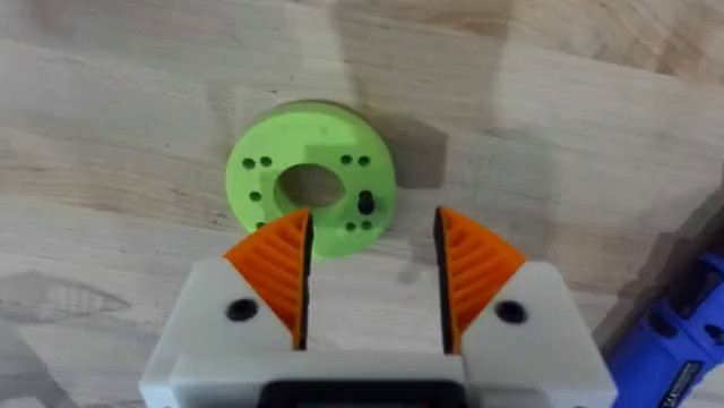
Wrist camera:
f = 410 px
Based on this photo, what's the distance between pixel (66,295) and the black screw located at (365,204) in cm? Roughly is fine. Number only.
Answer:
23
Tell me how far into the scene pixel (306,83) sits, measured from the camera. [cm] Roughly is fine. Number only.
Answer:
20
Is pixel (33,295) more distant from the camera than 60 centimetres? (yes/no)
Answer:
No
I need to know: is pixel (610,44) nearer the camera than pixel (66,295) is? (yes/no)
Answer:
Yes
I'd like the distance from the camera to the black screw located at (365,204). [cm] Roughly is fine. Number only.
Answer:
21
